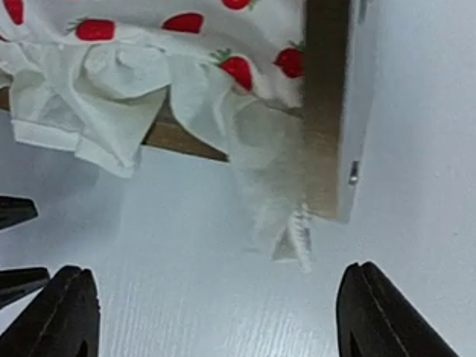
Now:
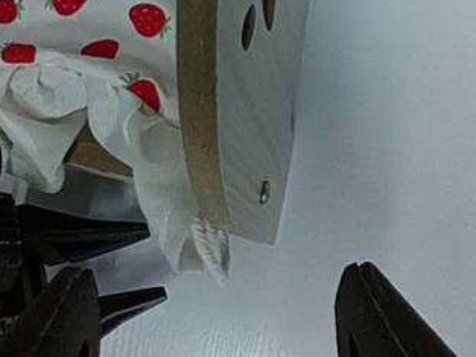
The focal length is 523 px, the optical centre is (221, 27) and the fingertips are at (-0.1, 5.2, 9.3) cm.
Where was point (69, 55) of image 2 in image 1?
[152, 31]
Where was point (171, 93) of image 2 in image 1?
[266, 70]
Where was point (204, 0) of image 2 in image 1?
out of view
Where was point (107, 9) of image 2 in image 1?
out of view
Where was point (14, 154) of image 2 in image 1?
[86, 137]
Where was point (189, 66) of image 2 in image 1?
[318, 42]
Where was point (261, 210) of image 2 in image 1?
[349, 191]
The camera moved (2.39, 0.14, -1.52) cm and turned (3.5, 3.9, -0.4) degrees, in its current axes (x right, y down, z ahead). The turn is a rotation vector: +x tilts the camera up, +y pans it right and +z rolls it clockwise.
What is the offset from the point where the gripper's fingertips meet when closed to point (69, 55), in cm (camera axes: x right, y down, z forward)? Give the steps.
Match in image 1: (152, 31)
Lens distortion: too large to triangulate
Estimated depth ≈ 22.5 cm
Right of the camera ≈ -6.8 cm
Down from the camera ≈ 1.3 cm
Offset = (right, down, depth) - fingertips = (-6.8, 1.3, 22.5) - (-0.1, 5.2, 9.3) = (-6.7, -3.9, 13.2) cm
Between the fingers? no
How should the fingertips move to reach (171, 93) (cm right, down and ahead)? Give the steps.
Match in image 1: (266, 70)
Lens distortion: small
Without the rotation = (266, 70) rotated by (-3.5, -3.9, 0.4) degrees = (230, 102)
Shift in x = 230 - 171 = 59 px
Pixels from centre = 230 - 221 = 9 px
Depth = (focal length * move right - pixels from centre * move ahead) / shift = (523 * 2.39 - 9 * (-1.52)) / 59 = (1249.97 - (-13.68)) / 59 = 1263.65 / 59 = 21.4 cm
Right of the camera = (x - centre x) * depth / focal length = (171 - 221) * 21.4 / 523 = -2.0 cm
Down from the camera = (y - centre y) * depth / focal length = (93 - 27) * 21.4 / 523 = 2.7 cm
Offset = (right, down, depth) - fingertips = (-2.0, 2.7, 21.4) - (-0.1, 5.2, 9.3) = (-1.9, -2.5, 12.1) cm
Between the fingers? no
